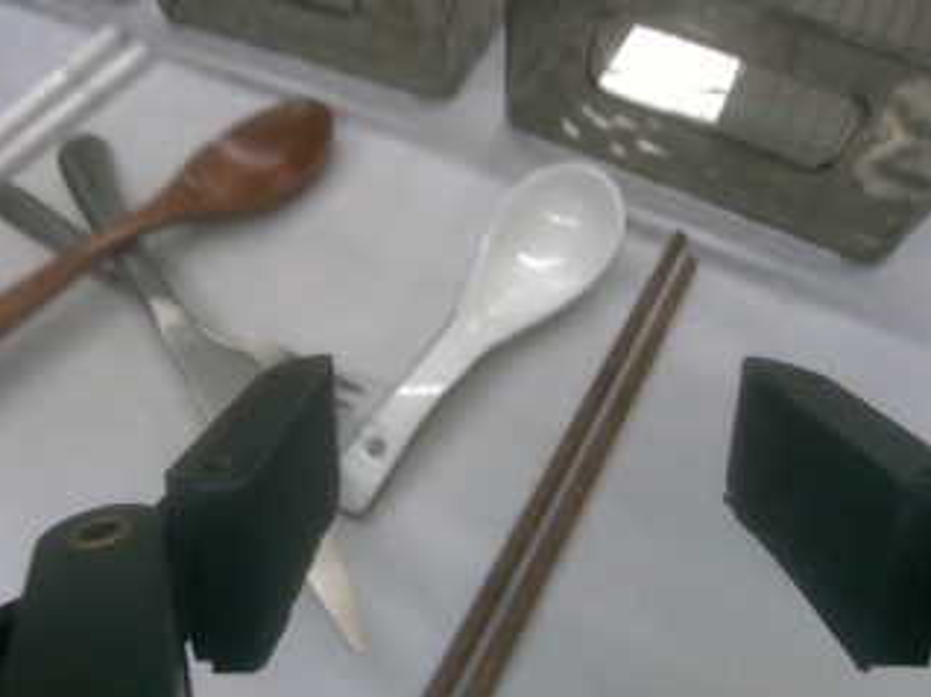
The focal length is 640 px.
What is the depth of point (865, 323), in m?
0.210
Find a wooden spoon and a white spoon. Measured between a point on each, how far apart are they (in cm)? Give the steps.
Wooden spoon: pixel (250, 168), depth ≈ 22.9 cm
White spoon: pixel (557, 226), depth ≈ 21.3 cm
Gap in the image plane ≈ 11.2 cm
Depth gap = 22.9 − 21.3 = 1.6 cm
Straight-line distance = √(gap in the image plane² + depth gap²) = √(11.2² + 1.6²) = 11.3 cm
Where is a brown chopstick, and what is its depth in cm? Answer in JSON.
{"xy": [475, 628], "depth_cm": 17.1}
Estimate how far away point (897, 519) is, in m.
0.066
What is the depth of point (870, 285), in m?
0.216
